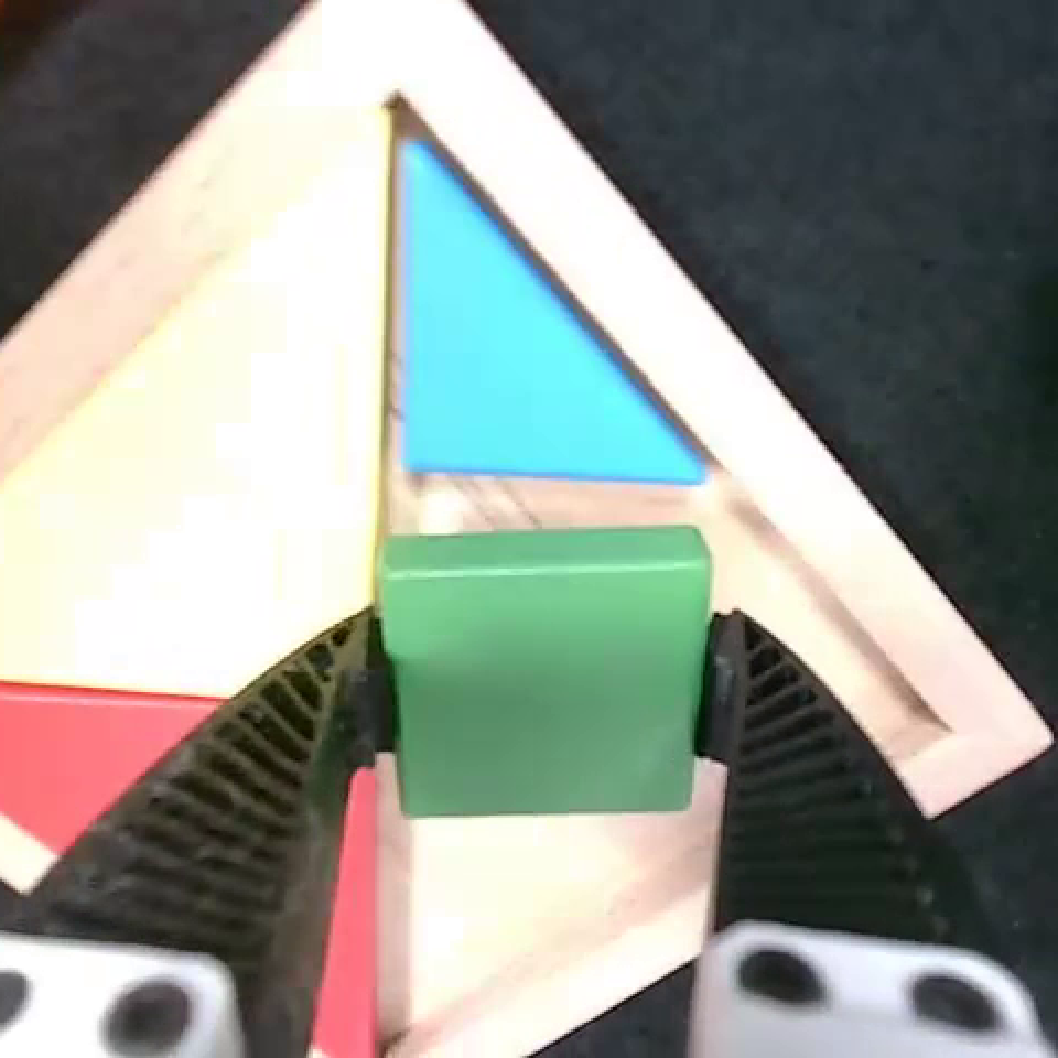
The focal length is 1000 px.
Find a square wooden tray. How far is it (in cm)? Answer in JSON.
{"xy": [851, 574], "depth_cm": 12.8}
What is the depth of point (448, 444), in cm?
11.7
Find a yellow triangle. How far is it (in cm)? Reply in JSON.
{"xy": [192, 508], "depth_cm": 11.9}
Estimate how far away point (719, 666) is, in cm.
11.4
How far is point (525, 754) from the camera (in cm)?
12.2
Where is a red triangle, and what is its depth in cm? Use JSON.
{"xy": [60, 752], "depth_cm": 13.2}
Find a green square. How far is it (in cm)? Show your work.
Location: (543, 673)
Edges: (393, 676), (704, 668)
Size in pixels = sqrt((704 - 393)**2 + (676 - 668)**2) = 311 px
Actual size ~ 3.6 cm
Distance = focal length * actual size / size in pixels = 1000 * 3.6 / 311 = 11.6 cm
